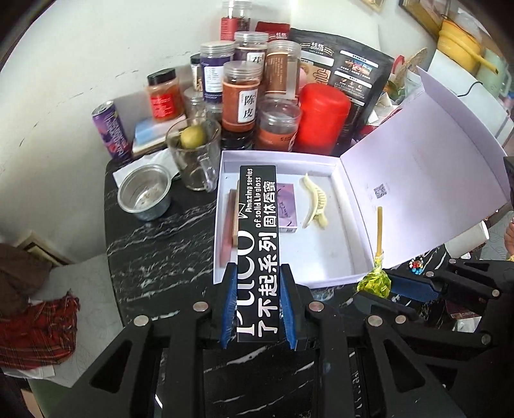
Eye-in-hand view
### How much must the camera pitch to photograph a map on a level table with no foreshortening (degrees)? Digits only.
33

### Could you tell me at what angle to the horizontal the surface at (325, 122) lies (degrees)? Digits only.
90

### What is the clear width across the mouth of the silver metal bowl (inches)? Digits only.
3.6

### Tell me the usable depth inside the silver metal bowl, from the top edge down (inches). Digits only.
2.1

